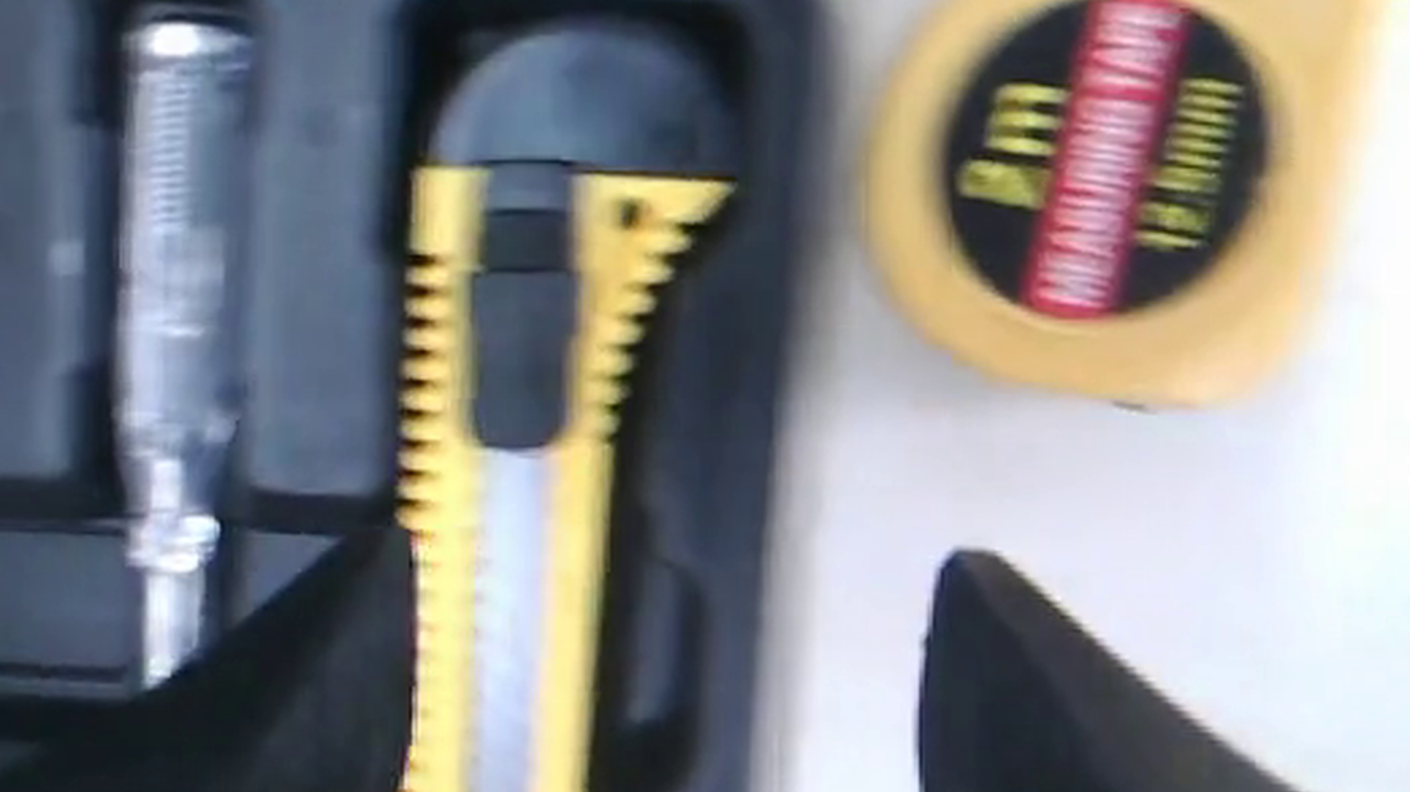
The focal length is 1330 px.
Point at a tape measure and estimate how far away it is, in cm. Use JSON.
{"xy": [1115, 136], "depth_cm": 16.2}
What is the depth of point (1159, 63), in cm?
16.1
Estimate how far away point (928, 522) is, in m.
0.196
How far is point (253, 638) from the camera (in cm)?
9.2
